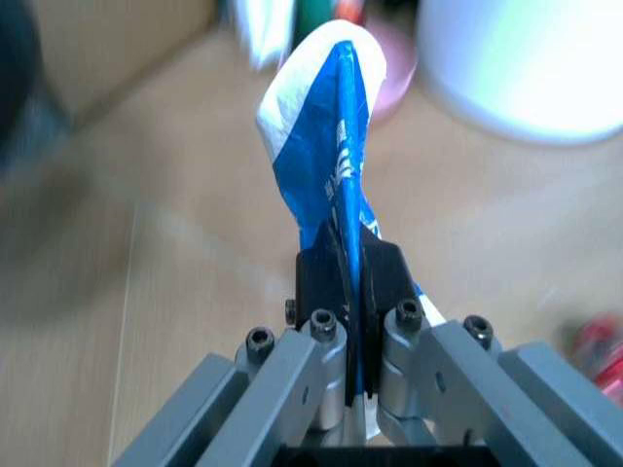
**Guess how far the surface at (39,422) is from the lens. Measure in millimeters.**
306

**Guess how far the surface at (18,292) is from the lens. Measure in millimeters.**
387

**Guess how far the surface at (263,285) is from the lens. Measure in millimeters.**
382

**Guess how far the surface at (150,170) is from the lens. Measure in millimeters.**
503

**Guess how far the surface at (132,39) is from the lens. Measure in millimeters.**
552

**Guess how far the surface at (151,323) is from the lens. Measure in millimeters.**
363

